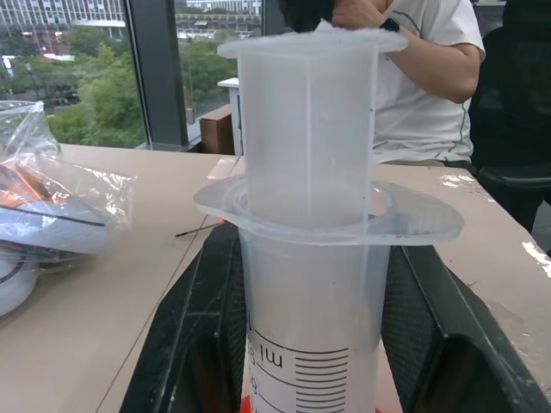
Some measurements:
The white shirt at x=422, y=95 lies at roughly 90 cm from the camera.
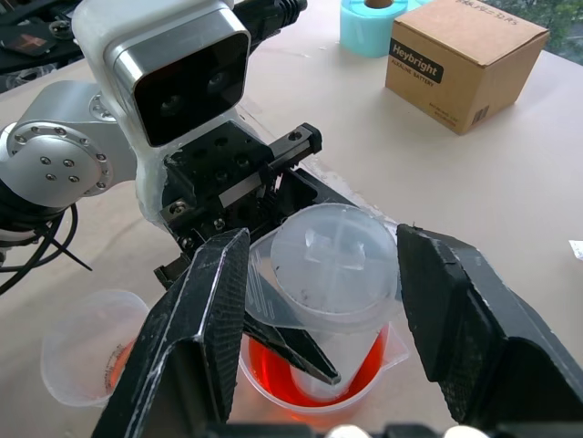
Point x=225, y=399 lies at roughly 7 cm from the camera.
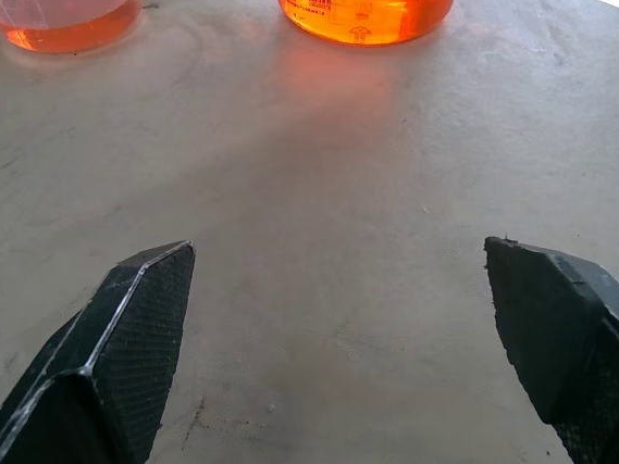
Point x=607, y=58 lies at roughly 19 cm from the camera.
